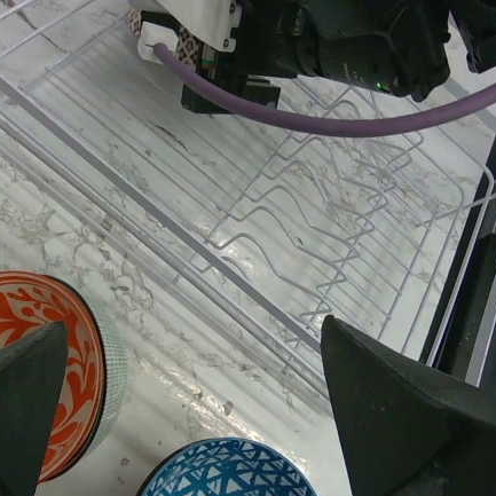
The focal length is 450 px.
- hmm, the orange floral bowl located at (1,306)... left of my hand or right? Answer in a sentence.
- To center on the orange floral bowl located at (1,306), the arm must translate left.
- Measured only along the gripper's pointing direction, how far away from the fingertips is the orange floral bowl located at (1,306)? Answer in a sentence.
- Along where the gripper points, the separation between its tips and the orange floral bowl located at (1,306) is 7.5 centimeters.
